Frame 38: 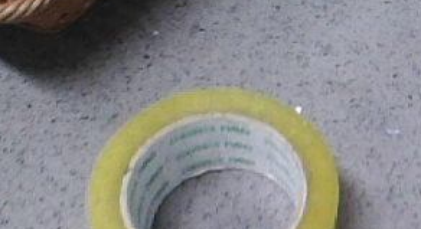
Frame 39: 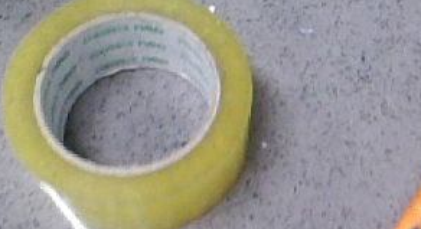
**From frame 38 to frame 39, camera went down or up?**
Down

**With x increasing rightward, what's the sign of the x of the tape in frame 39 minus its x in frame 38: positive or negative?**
Negative

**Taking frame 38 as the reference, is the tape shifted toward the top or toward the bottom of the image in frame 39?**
Toward the top

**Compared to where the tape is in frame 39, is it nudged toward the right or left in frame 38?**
Right

